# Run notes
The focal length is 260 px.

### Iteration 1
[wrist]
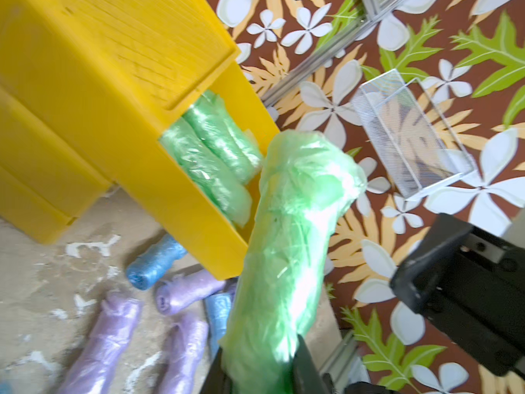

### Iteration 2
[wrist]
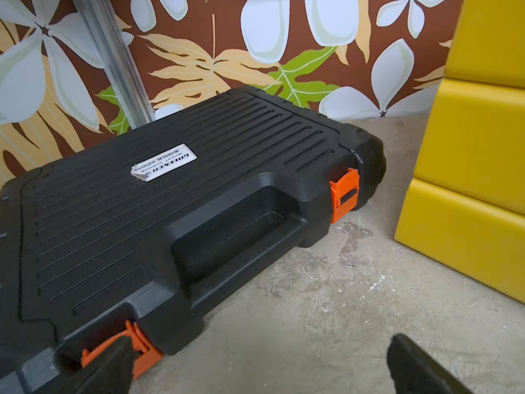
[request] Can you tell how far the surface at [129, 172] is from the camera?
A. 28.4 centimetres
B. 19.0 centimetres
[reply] A
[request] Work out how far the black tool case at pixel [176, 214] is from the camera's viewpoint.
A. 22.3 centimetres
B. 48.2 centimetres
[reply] A
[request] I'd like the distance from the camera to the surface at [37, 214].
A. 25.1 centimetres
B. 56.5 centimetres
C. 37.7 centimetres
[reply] A
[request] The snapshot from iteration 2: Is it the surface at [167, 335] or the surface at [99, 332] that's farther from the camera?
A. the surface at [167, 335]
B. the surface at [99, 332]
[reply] A
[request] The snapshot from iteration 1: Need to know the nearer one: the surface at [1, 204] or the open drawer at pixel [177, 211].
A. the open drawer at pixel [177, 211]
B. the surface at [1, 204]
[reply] A
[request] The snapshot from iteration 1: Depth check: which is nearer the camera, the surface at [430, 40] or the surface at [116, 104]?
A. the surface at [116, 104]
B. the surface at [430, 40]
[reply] A
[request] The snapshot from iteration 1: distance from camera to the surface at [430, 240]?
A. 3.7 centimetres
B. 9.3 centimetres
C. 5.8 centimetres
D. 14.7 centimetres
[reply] D
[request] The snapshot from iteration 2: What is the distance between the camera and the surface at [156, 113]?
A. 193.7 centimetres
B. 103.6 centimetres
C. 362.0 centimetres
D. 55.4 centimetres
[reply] D
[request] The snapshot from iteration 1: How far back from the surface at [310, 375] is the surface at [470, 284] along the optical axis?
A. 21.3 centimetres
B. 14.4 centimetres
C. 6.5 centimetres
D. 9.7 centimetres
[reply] D
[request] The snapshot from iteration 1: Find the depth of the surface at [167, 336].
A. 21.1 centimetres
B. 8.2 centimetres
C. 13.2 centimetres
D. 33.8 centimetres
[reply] D
